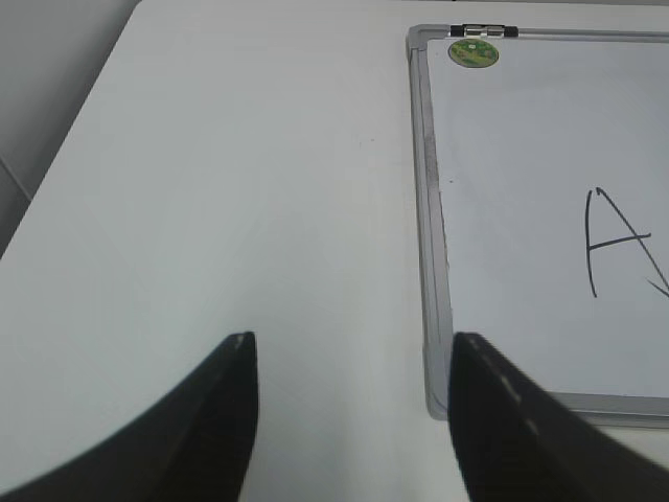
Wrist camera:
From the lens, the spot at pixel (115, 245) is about 0.416 meters away.
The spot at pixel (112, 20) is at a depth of 0.631 meters.
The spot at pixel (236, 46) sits 0.593 meters from the camera.
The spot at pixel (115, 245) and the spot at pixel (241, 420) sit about 0.350 meters from each other.
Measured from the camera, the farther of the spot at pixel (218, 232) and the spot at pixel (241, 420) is the spot at pixel (218, 232).
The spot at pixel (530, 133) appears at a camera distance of 0.490 meters.
